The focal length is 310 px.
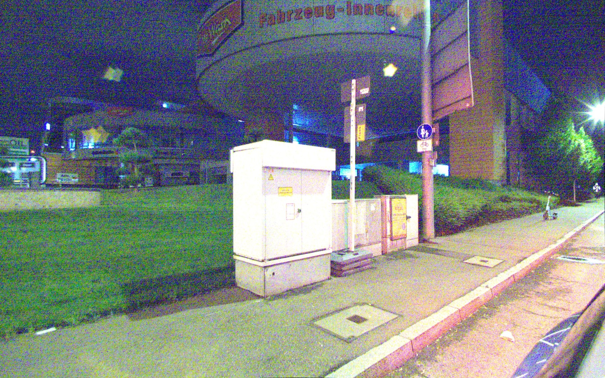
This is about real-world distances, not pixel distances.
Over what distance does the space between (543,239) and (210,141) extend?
48.9 m

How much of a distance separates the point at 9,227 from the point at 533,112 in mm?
50367

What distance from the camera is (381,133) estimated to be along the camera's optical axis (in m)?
56.9

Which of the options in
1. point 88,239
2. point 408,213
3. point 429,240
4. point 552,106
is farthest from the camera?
point 552,106

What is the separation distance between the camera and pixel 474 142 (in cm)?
2483

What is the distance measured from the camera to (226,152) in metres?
53.3

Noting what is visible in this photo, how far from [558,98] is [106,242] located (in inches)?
1506

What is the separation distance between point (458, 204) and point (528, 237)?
1.88m

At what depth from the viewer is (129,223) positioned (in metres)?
6.04

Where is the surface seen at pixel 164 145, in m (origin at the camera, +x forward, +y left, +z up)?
(48.34, 20.70, 6.02)

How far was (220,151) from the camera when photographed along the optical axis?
173ft

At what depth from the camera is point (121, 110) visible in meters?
47.3

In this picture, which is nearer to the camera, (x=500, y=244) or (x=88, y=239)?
(x=88, y=239)

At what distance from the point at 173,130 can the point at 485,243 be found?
2258 inches

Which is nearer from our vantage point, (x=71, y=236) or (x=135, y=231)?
(x=71, y=236)

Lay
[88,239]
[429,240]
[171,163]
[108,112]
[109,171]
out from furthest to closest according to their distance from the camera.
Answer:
1. [171,163]
2. [109,171]
3. [108,112]
4. [429,240]
5. [88,239]

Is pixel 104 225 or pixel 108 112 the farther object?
pixel 108 112

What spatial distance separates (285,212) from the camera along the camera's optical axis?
13.4 feet

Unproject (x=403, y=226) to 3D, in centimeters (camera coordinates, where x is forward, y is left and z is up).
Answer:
(685, -229, -87)

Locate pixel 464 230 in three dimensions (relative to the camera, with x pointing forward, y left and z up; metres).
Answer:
(9.77, -5.20, -1.34)

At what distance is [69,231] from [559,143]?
1402 inches

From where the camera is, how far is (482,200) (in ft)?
39.7

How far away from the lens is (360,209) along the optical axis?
19.3 feet
